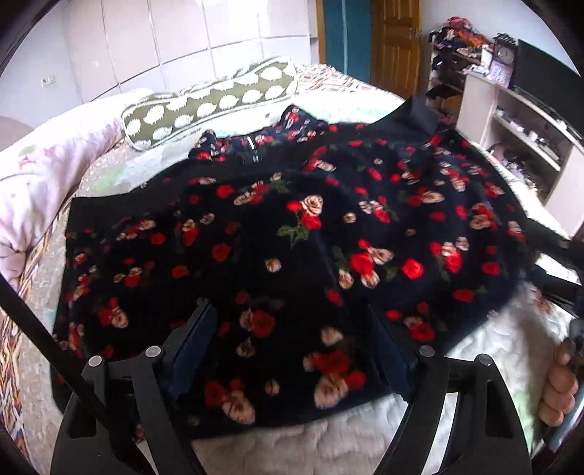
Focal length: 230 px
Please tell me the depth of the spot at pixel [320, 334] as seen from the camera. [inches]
3.5 inches, roughly.

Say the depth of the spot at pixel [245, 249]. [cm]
Estimated at 12.0 centimeters.

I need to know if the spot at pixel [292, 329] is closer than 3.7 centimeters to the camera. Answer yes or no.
no

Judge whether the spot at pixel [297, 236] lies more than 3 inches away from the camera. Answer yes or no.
yes

